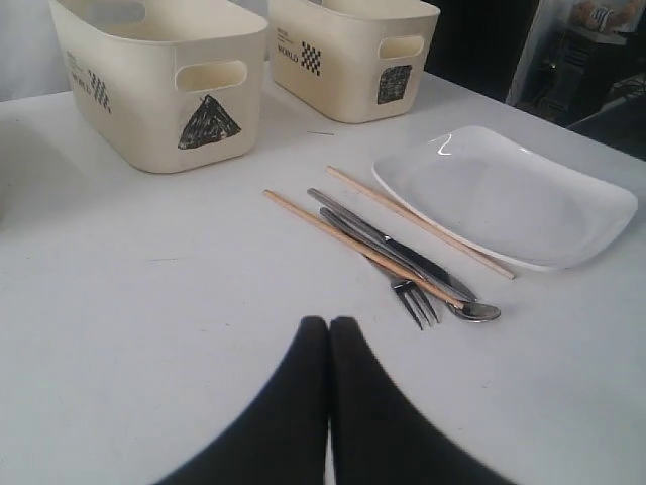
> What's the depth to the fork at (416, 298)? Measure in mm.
406
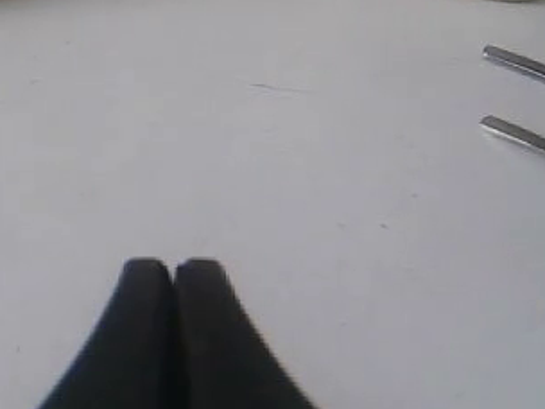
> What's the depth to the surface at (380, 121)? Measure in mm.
410
